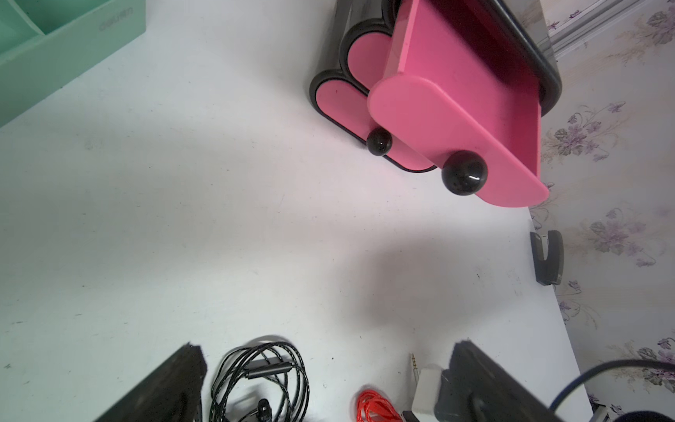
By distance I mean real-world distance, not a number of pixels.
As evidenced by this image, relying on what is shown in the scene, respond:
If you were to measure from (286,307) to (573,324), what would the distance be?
71.3 cm

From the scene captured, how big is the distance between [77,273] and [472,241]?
47.7cm

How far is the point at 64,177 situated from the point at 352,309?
25.3cm

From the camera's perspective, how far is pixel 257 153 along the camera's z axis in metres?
0.257

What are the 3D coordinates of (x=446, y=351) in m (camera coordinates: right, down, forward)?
(0.138, 0.167, 0.340)

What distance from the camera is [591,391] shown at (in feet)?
1.929

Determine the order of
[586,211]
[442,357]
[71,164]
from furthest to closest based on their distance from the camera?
1. [586,211]
2. [442,357]
3. [71,164]

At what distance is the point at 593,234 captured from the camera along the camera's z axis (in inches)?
23.25

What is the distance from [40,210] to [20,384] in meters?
0.093

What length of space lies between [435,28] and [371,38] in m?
0.058

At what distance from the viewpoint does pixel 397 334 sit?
300 mm

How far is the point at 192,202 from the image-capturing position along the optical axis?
212 millimetres

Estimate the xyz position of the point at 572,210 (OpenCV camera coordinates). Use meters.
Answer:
(0.540, -0.002, 0.619)

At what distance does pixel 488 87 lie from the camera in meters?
0.264

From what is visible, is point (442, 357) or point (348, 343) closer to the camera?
point (348, 343)

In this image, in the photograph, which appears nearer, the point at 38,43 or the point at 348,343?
the point at 38,43

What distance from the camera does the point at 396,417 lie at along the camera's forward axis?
0.844 ft

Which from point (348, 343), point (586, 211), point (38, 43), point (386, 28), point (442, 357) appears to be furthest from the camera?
point (586, 211)

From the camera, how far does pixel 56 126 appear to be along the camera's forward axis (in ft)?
0.569

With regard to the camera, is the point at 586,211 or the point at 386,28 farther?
the point at 586,211

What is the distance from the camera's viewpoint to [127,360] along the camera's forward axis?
0.167 meters

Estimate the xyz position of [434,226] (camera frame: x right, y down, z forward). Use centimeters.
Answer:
(14.3, 2.2, 39.3)

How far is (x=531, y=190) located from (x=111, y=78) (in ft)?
1.122
